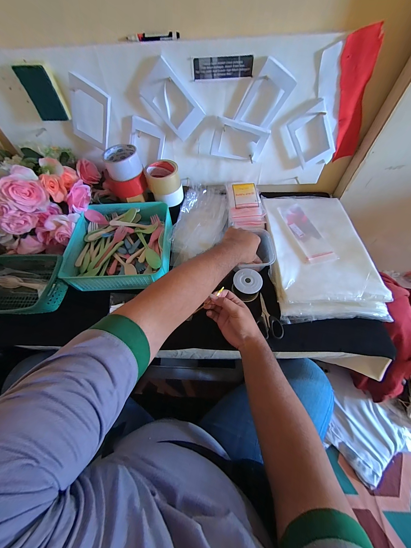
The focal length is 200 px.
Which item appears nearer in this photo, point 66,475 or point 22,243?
point 66,475

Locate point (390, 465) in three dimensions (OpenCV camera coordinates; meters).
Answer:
(0.664, 0.687, 0.721)

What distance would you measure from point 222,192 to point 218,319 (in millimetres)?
419

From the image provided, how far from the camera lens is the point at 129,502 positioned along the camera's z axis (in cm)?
20.4

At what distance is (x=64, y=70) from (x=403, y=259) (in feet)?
4.896

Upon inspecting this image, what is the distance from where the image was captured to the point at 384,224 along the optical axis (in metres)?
0.891

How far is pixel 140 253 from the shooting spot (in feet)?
1.755

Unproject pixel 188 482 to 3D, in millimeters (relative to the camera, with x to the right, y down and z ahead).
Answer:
(-23, 276, 265)

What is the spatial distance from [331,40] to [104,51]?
0.480 meters

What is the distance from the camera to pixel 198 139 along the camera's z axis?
56.0 centimetres

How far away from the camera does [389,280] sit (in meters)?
0.797

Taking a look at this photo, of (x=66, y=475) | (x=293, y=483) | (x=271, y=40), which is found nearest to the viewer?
(x=66, y=475)

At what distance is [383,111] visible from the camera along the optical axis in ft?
1.634

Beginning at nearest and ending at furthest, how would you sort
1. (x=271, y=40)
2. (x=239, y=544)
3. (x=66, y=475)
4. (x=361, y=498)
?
(x=66, y=475)
(x=239, y=544)
(x=271, y=40)
(x=361, y=498)

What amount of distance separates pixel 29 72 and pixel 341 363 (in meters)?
1.036

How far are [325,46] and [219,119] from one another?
24.5 cm

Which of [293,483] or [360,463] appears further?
[360,463]

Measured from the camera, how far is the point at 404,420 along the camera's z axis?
29.15 inches

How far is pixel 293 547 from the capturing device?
22.7cm

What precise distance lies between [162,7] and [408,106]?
60.9cm

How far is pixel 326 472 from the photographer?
26.6cm

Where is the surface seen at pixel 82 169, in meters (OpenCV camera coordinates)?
(-0.340, -0.287, 0.553)

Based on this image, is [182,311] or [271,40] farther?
[271,40]
